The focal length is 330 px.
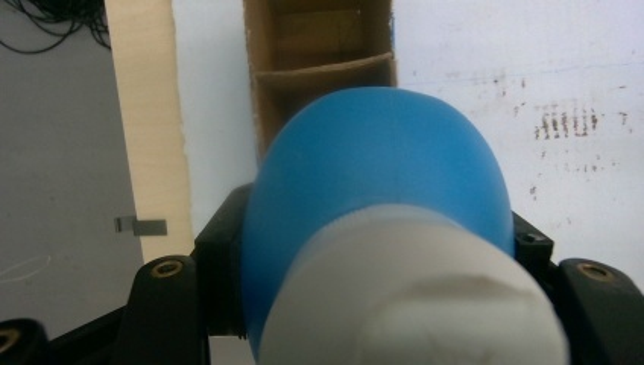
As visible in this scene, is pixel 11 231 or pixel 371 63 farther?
pixel 11 231

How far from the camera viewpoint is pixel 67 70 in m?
1.09

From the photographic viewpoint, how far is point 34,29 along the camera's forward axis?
1080 millimetres

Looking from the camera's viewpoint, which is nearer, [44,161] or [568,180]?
[568,180]

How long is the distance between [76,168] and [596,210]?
139.2 cm

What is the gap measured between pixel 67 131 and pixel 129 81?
3.122ft

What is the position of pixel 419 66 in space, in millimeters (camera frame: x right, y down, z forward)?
(113, -135, 380)

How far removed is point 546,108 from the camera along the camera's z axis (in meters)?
0.38

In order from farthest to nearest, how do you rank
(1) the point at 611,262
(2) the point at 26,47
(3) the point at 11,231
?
1. (3) the point at 11,231
2. (2) the point at 26,47
3. (1) the point at 611,262

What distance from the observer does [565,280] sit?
0.08 meters

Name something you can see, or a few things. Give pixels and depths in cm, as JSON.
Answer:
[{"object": "cardboard divider", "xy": [322, 69], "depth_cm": 22.5}]

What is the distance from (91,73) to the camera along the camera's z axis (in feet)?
3.58

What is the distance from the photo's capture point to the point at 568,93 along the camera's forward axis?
0.38 m

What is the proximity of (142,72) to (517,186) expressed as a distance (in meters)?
0.48

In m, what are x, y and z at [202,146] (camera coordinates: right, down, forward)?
(-0.148, -0.044, 0.406)

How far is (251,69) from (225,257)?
17.1 cm

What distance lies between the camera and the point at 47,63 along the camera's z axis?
109.5 cm

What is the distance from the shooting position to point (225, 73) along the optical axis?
393mm
